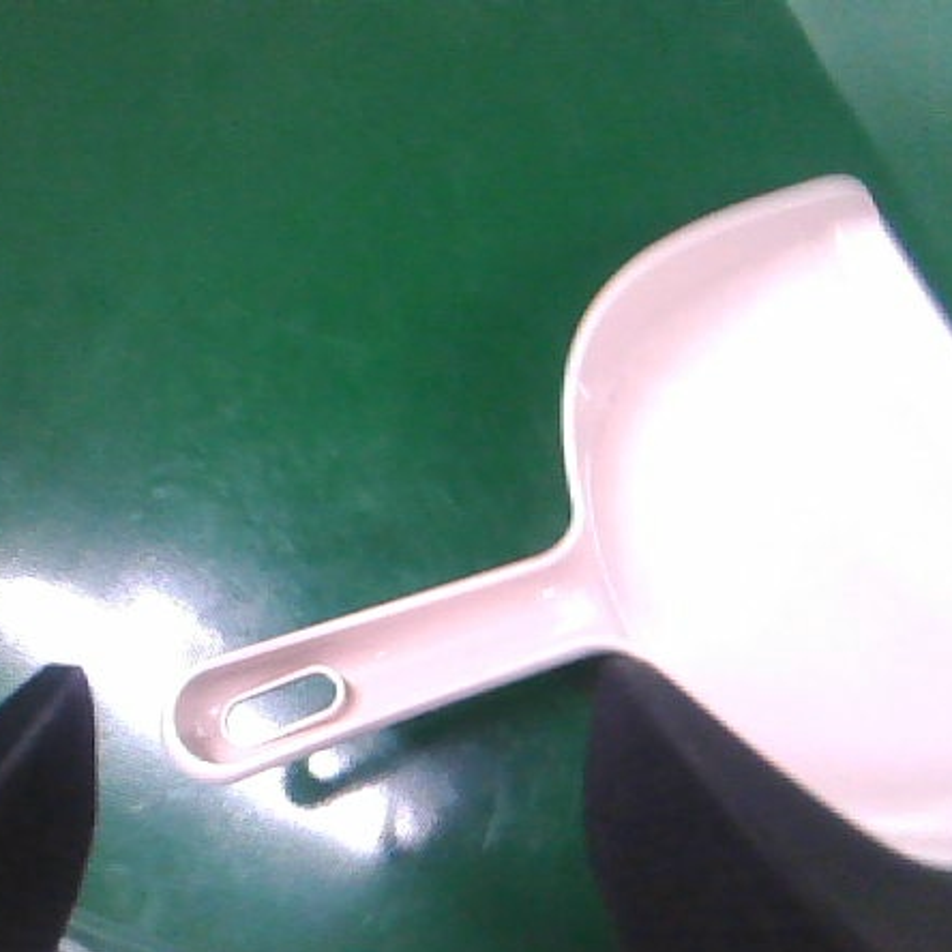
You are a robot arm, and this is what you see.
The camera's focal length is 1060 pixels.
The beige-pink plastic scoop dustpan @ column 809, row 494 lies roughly 11 inches from the fingertips.
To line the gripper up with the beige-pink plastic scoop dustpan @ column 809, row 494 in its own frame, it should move 6 inches right and 3 inches down.
